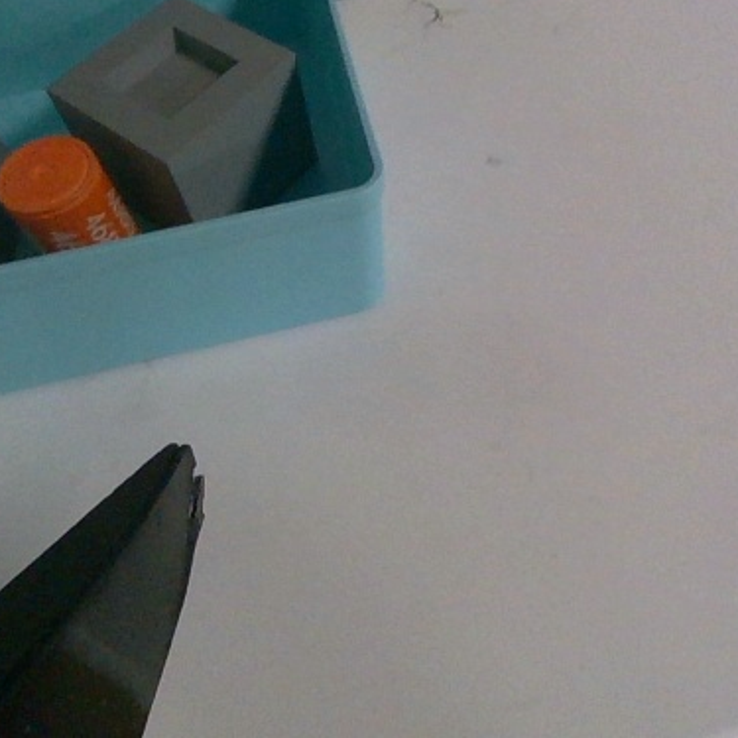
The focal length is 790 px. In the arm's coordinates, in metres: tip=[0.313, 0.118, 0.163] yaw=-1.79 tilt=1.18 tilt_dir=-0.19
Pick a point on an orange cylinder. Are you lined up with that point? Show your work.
Orange cylinder: pixel (54, 185)
Going straight down, the gripper lands at: (473, 736)
Error right in the picture ≈ -0.186 m
Error up in the picture ≈ 0.209 m
Picture right, in the arm's axes = (cos(yaw), sin(yaw)) = (cos(-1.79), sin(-1.79)) = (-0.217, -0.976)
Picture up, in the arm's axes = (-sin(yaw), cos(yaw)) = (0.976, -0.217)
Move = error right · picture right + error up · picture up = -0.186 · (-0.217, -0.976) + 0.209 · (0.976, -0.217) = (0.244, 0.136) m
Goal = tip + move = (0.313, 0.118) + (0.244, 0.136) = (0.557, 0.254) m
Length of the move = √(0.244² + 0.136²) = 0.279 m
Lined up (within 0.02 m)? 0.279 ≥ 0.02, so no
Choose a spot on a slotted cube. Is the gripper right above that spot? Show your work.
Slotted cube: pixel (189, 107)
Going straight down, the gripper lands at: (473, 736)
Error right in the picture ≈ -0.130 m
Error up in the picture ≈ 0.258 m
Picture right, in the arm's axes = (cos(yaw), sin(yaw)) = (cos(-1.79), sin(-1.79)) = (-0.217, -0.976)
Picture up, in the arm's axes = (-sin(yaw), cos(yaw)) = (0.976, -0.217)
Move = error right · picture right + error up · picture up = -0.130 · (-0.217, -0.976) + 0.258 · (0.976, -0.217) = (0.280, 0.071) m
Goal = tip + move = (0.313, 0.118) + (0.280, 0.071) = (0.593, 0.189) m
Length of the move = √(0.280² + 0.071²) = 0.289 m
Lined up (within 0.02 m)? 0.289 ≥ 0.02, so no
